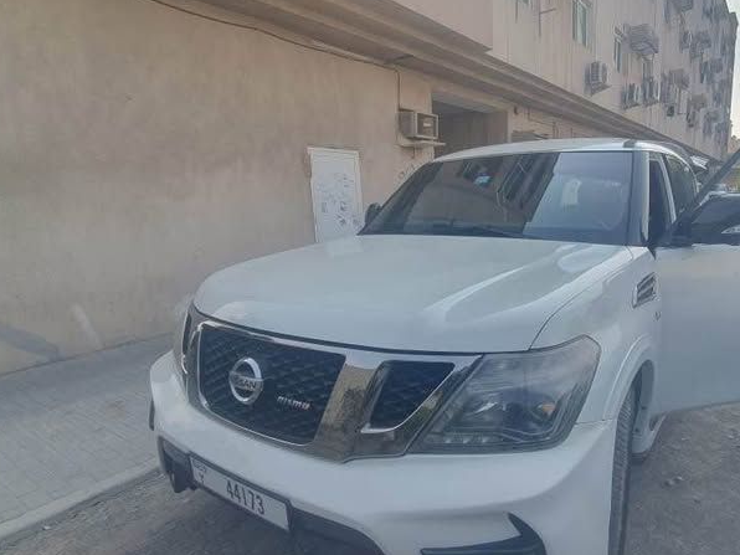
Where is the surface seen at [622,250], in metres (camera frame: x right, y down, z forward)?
(1.08, -0.11, 1.88)

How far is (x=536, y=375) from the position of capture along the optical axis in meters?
1.28

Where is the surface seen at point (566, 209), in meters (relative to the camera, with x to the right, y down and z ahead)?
(1.00, -0.34, 2.26)

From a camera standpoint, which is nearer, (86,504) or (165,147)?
(86,504)

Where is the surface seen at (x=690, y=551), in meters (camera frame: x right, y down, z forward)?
(1.43, 1.23, 1.85)

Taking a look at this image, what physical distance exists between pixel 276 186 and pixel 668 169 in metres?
4.83

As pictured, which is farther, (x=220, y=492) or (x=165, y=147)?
(x=165, y=147)

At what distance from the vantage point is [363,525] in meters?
1.25

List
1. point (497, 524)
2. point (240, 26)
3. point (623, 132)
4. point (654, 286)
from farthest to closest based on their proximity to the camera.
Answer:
point (623, 132)
point (240, 26)
point (654, 286)
point (497, 524)

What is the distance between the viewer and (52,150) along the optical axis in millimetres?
4862

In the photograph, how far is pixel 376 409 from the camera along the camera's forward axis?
1367 millimetres

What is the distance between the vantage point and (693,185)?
3237mm

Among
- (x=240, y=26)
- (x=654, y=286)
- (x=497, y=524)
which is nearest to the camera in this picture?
(x=497, y=524)

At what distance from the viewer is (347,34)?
6.57 m

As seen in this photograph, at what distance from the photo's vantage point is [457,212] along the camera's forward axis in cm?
260

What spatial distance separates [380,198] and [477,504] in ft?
22.9

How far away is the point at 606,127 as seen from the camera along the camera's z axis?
15629mm

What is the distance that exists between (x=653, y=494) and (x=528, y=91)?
9685 mm

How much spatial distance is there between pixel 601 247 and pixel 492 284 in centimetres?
72

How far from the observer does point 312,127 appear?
681 centimetres

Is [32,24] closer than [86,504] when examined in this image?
No

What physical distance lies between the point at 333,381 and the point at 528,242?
1126 mm

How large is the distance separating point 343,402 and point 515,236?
1244 mm
